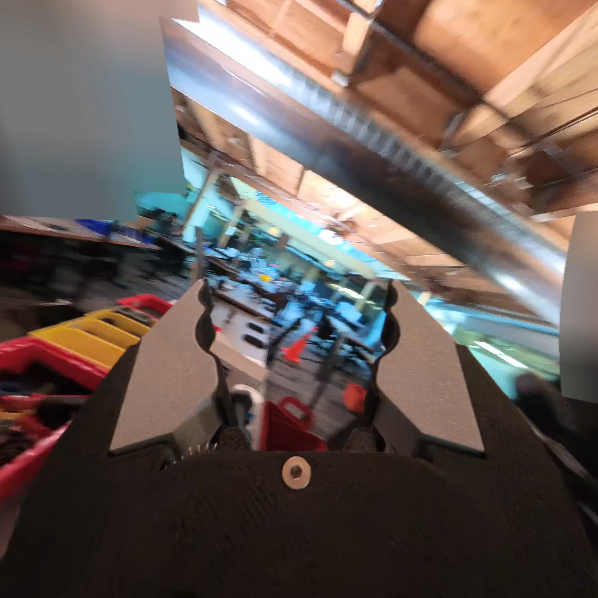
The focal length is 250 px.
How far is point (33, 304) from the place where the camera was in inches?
86.46

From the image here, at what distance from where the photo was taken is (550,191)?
8.575ft

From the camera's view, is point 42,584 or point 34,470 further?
point 34,470

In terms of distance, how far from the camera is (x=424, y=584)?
3.8 centimetres

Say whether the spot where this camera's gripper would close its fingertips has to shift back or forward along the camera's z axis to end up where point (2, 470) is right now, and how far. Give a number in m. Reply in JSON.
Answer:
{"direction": "forward", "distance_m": 0.205}

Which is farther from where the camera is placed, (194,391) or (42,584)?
(194,391)

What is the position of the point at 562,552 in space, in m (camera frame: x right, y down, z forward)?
(0.046, 0.044, 0.043)

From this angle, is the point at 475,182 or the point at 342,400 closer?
the point at 475,182

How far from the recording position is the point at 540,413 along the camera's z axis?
0.874ft

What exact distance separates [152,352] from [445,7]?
2.880 meters

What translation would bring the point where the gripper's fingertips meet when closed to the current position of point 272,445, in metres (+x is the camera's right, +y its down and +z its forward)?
(-0.110, 0.617, 0.877)

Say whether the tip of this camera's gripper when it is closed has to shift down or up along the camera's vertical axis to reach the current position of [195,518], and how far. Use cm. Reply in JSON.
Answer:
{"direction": "down", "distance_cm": 5.2}

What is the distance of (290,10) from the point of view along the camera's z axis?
89.10 inches

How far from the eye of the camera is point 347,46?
1983 millimetres

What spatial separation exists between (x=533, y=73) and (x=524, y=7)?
1.224 feet

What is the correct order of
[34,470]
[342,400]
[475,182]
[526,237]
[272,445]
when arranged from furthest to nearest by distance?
[342,400] → [526,237] → [475,182] → [272,445] → [34,470]

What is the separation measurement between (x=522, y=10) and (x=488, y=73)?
43.8cm

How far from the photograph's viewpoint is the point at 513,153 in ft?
8.394

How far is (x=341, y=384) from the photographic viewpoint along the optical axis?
4486mm

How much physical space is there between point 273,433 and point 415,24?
3.016 meters

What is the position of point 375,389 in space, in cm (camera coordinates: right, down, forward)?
(2.2, 2.6, 7.1)

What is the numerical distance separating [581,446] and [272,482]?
0.359 metres

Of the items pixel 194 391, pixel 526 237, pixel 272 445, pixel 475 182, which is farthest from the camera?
pixel 526 237

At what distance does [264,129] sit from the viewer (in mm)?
2611

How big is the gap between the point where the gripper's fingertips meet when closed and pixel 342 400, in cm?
410.1

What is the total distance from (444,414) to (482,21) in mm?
2851

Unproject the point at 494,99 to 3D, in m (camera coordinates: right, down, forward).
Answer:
(1.550, -1.587, 1.993)
